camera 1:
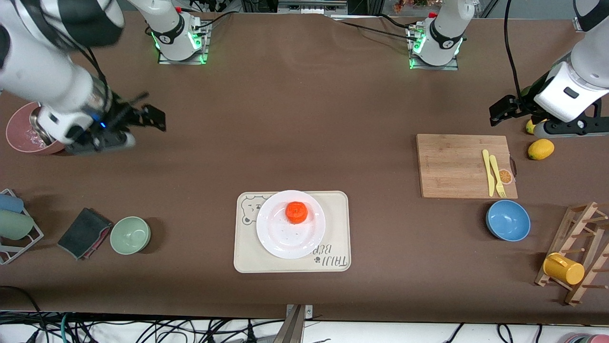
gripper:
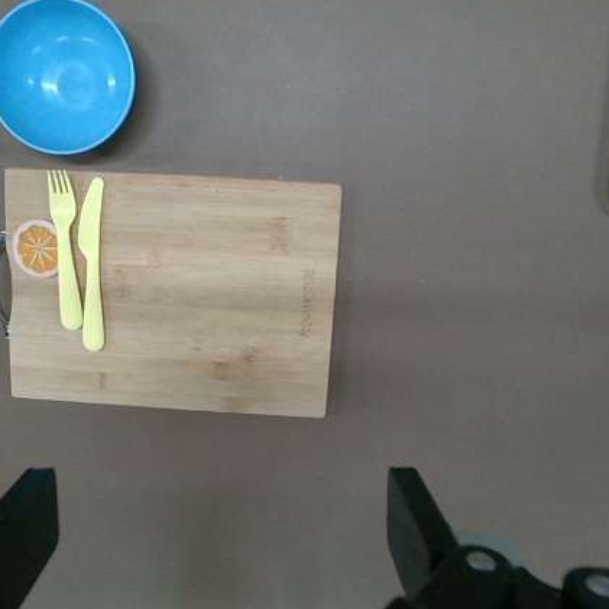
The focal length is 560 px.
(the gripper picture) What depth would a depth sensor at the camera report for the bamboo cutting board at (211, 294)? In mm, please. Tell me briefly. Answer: Maybe 550 mm.
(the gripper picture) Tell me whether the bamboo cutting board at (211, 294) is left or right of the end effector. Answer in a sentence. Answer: Pretty sure it's left.
